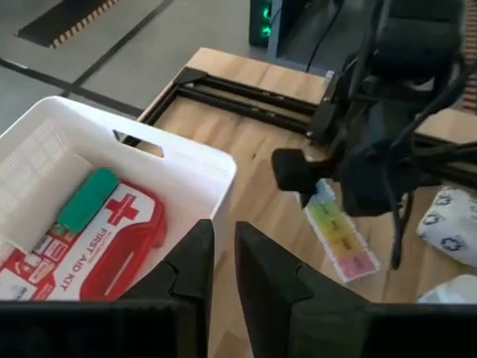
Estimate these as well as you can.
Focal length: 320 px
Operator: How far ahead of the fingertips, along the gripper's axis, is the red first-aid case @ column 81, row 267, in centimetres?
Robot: Roughly 27.2 centimetres ahead of the tips.
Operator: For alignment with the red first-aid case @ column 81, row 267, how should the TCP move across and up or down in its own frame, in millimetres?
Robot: The gripper should go 168 millimetres to the left and 201 millimetres down.
